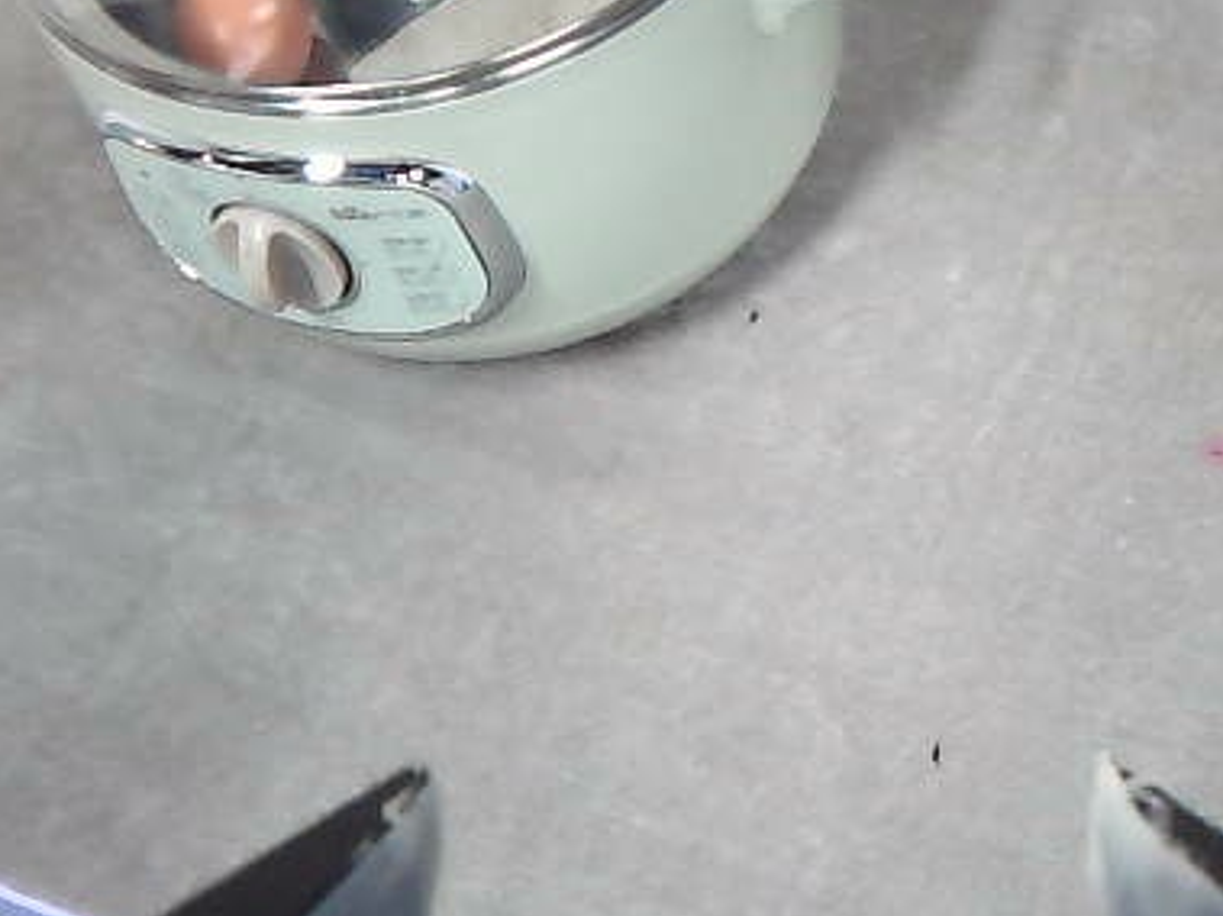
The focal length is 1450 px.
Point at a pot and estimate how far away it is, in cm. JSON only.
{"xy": [537, 172], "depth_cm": 39.6}
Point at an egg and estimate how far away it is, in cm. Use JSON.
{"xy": [246, 11], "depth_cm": 45.3}
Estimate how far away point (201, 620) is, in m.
0.457
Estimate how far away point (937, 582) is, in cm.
44.3
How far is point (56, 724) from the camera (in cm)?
44.5
